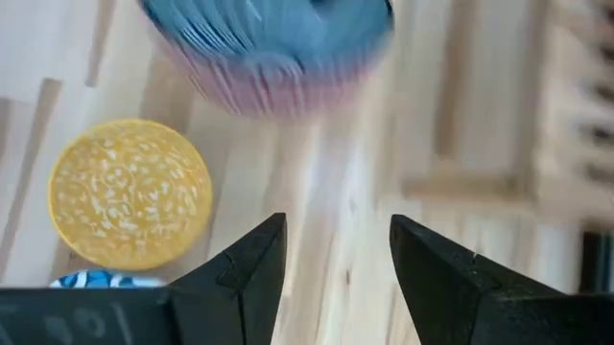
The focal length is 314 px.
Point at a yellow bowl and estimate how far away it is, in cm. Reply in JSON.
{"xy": [129, 192], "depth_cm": 27.1}
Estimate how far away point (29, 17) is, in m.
0.287
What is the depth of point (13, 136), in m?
0.278
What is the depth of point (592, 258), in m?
0.384
